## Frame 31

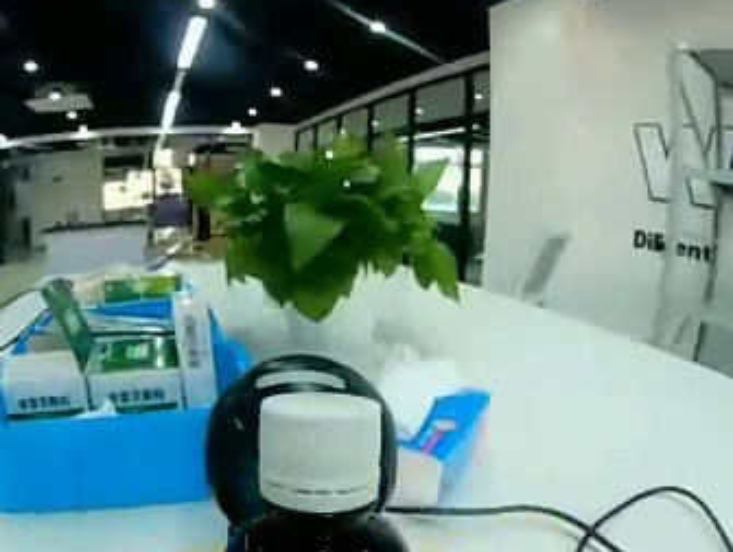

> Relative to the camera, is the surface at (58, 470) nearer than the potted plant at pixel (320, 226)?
yes
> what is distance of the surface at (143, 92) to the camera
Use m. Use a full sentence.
The camera sees the surface at (143, 92) at a depth of 5.25 meters.
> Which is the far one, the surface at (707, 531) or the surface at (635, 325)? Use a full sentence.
In this photo, of the surface at (707, 531) and the surface at (635, 325), the more distant one is the surface at (635, 325).
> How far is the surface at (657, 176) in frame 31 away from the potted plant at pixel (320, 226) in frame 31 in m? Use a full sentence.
Taking depth into account, the surface at (657, 176) in frame 31 and the potted plant at pixel (320, 226) in frame 31 are 2.41 meters apart.
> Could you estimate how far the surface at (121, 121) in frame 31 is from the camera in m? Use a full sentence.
In camera coordinates, the surface at (121, 121) in frame 31 has a depth of 5.33 meters.
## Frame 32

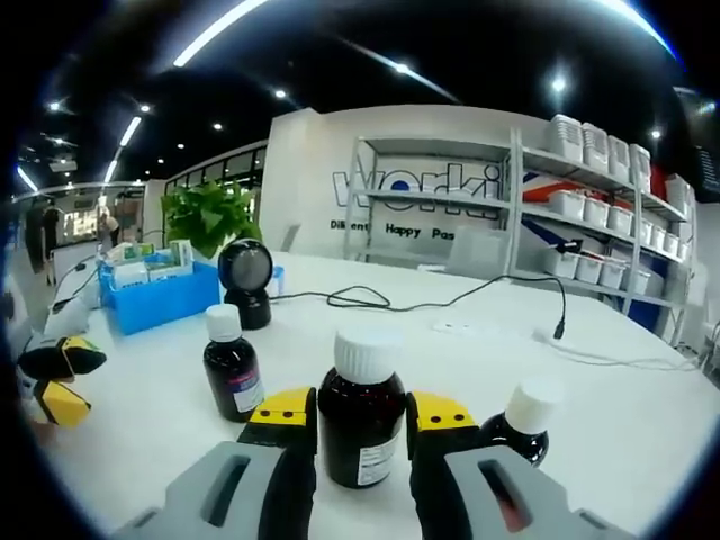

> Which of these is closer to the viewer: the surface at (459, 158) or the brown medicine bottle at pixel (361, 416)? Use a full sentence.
Of the surface at (459, 158) and the brown medicine bottle at pixel (361, 416), nearest the camera position is the brown medicine bottle at pixel (361, 416).
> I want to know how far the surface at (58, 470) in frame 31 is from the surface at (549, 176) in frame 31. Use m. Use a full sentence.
The Euclidean distance from the surface at (58, 470) in frame 31 to the surface at (549, 176) in frame 31 measures 2.89 meters.
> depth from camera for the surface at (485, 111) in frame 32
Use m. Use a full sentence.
From the lens, the surface at (485, 111) in frame 32 is about 2.02 meters away.
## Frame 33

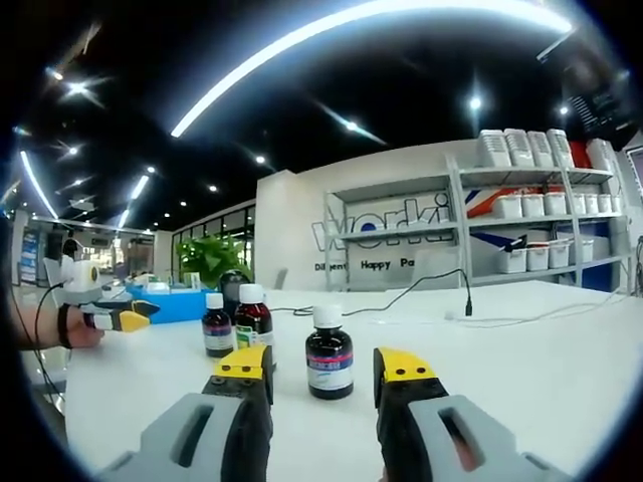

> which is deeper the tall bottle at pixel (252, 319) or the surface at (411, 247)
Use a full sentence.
Of the two, the tall bottle at pixel (252, 319) and the surface at (411, 247), the farther is the surface at (411, 247).
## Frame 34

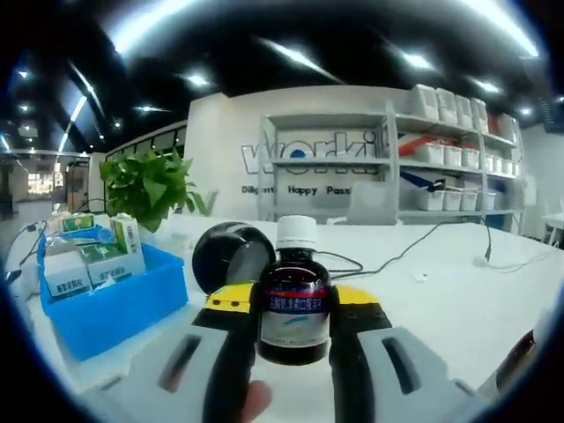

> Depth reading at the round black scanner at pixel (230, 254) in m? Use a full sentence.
The camera sees the round black scanner at pixel (230, 254) at a depth of 0.16 meters.
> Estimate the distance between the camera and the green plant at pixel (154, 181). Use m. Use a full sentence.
The camera sees the green plant at pixel (154, 181) at a depth of 0.40 meters.
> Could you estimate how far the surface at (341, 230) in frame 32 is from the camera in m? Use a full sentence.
The surface at (341, 230) in frame 32 has a depth from the camera of 2.94 meters.
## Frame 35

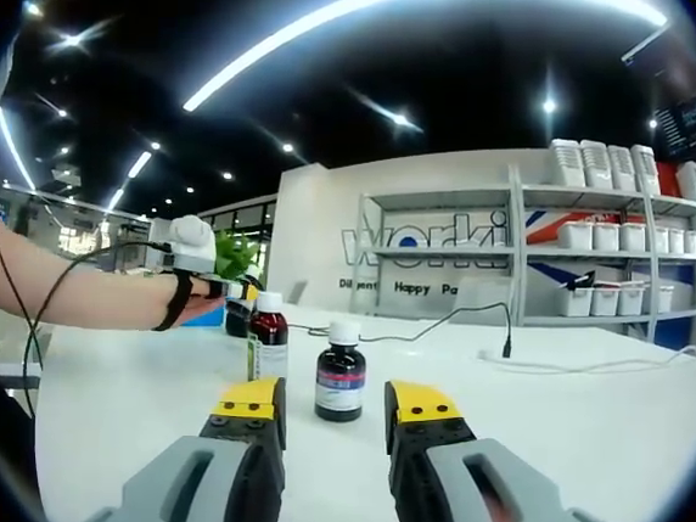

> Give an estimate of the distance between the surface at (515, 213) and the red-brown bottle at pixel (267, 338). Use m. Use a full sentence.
In the real scene, the surface at (515, 213) and the red-brown bottle at pixel (267, 338) are separated by 2.15 meters, point to point.
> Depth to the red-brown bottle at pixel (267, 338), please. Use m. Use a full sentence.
From the viewpoint of this photo, the red-brown bottle at pixel (267, 338) is 0.26 meters away.
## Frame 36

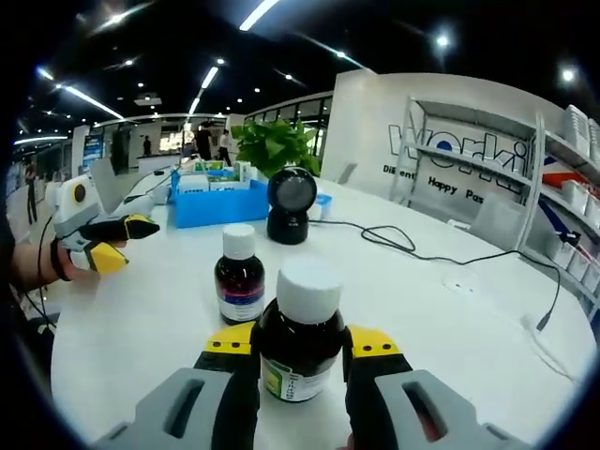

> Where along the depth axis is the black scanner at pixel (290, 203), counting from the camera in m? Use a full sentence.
In this image, the depth of the black scanner at pixel (290, 203) is roughly 0.35 meters.
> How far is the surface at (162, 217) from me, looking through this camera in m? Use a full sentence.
Measured from the camera, the surface at (162, 217) is 0.40 meters away.
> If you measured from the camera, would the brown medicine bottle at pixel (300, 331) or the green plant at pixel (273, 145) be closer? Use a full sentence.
Of the brown medicine bottle at pixel (300, 331) and the green plant at pixel (273, 145), the shallower in depth is the brown medicine bottle.
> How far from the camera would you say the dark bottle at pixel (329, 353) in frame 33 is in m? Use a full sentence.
The camera sees the dark bottle at pixel (329, 353) in frame 33 at a depth of 0.18 meters.
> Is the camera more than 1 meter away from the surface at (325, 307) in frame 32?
no
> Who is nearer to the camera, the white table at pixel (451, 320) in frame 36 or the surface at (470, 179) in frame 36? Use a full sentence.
Comparing how far the white table at pixel (451, 320) in frame 36 and the surface at (470, 179) in frame 36 are from the camera, the nearer is the white table at pixel (451, 320) in frame 36.
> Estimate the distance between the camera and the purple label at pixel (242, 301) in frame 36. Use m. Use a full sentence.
The z-distance from the camera to the purple label at pixel (242, 301) in frame 36 is 0.16 meters.
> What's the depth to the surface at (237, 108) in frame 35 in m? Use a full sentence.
From where the picture was taken, the surface at (237, 108) in frame 35 is about 2.59 meters away.
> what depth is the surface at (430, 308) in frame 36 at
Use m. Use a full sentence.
The scene depth at the surface at (430, 308) in frame 36 is 0.23 meters.
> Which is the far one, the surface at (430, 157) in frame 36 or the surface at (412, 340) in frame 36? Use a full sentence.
Between the surface at (430, 157) in frame 36 and the surface at (412, 340) in frame 36, the more distant from the lens is the surface at (430, 157) in frame 36.
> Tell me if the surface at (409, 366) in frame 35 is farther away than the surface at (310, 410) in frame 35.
yes
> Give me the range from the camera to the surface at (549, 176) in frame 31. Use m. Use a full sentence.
By my estimate, the surface at (549, 176) in frame 31 is 2.68 meters from the camera.
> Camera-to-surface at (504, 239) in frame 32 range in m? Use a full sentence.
The surface at (504, 239) in frame 32 sits 1.52 meters from the camera.
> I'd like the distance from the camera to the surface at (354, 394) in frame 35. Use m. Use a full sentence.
Measured from the camera, the surface at (354, 394) in frame 35 is 0.21 meters away.
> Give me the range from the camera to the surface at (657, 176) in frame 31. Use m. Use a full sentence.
By my estimate, the surface at (657, 176) in frame 31 is 2.17 meters from the camera.
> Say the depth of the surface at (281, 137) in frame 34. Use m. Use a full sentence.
The photo places the surface at (281, 137) in frame 34 at a depth of 2.57 meters.
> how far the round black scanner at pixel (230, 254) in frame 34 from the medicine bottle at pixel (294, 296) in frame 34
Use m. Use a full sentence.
The distance separating the round black scanner at pixel (230, 254) in frame 34 and the medicine bottle at pixel (294, 296) in frame 34 is roughly 0.09 meters.
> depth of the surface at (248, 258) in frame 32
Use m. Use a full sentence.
The depth of the surface at (248, 258) in frame 32 is 0.32 meters.
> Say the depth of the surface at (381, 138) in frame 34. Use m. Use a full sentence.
The photo places the surface at (381, 138) in frame 34 at a depth of 2.17 meters.
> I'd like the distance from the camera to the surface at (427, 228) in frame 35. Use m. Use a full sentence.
The surface at (427, 228) in frame 35 sits 2.76 meters from the camera.
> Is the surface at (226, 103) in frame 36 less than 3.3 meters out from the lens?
no
